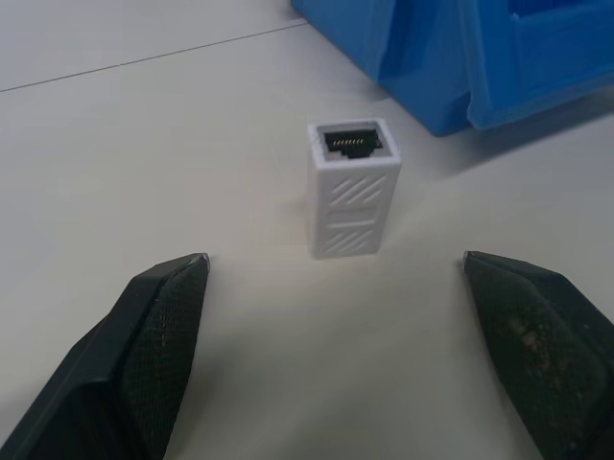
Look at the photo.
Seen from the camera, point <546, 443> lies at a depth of 6.6 centimeters.
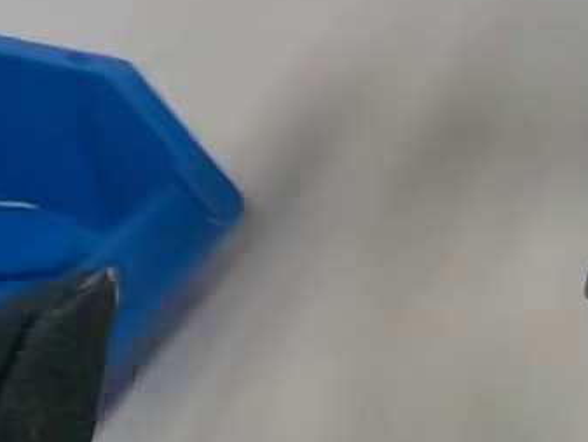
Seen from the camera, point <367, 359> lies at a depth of 22.8 centimeters.
